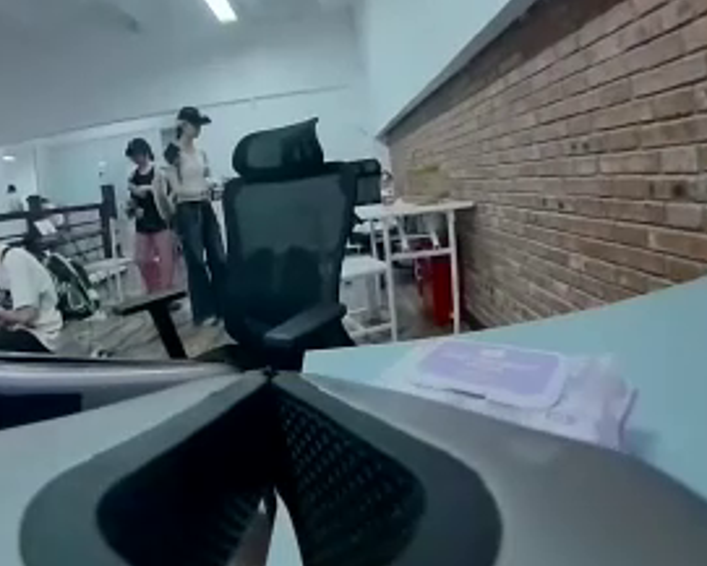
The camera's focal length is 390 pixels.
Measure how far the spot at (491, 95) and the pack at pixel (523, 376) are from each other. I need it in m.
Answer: About 1.68 meters.
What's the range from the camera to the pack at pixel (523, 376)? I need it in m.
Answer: About 0.25 meters.
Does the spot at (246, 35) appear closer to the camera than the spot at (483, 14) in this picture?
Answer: No.
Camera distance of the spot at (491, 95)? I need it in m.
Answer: About 1.60 meters.
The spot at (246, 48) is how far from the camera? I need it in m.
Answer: About 4.16 meters.
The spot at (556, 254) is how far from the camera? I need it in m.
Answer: About 1.38 meters.
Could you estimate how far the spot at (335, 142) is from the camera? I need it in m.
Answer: About 4.60 meters.
